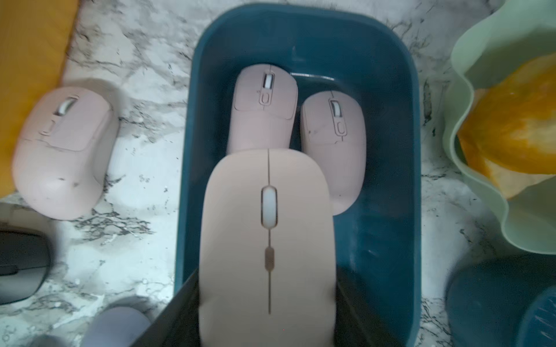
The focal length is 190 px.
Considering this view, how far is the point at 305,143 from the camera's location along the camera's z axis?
17.0cm

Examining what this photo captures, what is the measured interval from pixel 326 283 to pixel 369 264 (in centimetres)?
12.9

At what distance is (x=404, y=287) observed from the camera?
0.14 meters

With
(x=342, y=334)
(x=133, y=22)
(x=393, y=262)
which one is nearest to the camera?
(x=342, y=334)

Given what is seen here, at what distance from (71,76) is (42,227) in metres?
0.14

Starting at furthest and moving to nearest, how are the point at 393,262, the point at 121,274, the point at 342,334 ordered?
1. the point at 121,274
2. the point at 393,262
3. the point at 342,334

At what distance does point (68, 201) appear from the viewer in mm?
159

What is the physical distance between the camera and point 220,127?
179 millimetres

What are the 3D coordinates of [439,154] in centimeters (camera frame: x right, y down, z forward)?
(18.4, -1.6, 21.3)

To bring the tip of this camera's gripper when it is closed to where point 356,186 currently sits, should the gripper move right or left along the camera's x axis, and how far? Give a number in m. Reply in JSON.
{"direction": "right", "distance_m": 0.072}

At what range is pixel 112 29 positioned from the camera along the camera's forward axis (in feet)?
0.64

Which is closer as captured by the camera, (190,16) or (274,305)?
(274,305)

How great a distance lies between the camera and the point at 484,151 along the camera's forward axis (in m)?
0.17

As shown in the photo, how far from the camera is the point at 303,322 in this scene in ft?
0.24

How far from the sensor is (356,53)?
0.566 feet

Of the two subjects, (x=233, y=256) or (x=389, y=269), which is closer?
(x=233, y=256)

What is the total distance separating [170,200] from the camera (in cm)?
18.6

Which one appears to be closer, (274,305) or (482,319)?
(274,305)

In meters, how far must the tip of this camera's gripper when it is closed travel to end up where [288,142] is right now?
0.10

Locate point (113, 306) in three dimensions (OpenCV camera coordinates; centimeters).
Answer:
(-14.1, 11.4, 17.4)

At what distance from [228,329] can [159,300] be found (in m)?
0.15

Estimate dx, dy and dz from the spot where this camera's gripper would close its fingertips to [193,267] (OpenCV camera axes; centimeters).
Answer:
(-5.1, 0.8, 3.0)

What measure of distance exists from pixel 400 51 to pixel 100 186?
0.28 m

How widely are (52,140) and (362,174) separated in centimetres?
25.3

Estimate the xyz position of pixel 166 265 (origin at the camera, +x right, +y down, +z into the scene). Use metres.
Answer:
(-0.097, 0.083, 0.181)

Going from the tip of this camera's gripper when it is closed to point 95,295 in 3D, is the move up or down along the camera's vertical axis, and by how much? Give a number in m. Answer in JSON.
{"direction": "down", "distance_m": 0.055}

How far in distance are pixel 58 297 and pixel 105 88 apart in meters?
0.18
